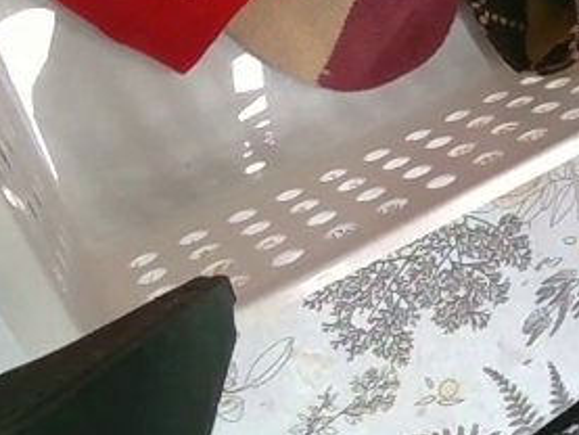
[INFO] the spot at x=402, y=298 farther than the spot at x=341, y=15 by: 0.051 m
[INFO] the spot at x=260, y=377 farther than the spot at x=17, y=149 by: 0.046 m
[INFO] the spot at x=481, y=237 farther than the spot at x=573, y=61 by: 0.051 m
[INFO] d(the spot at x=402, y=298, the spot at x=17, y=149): 0.132 m
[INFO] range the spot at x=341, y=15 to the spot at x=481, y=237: 0.102 m
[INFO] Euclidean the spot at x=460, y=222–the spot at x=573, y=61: 0.075 m
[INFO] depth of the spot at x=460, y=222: 0.319 m
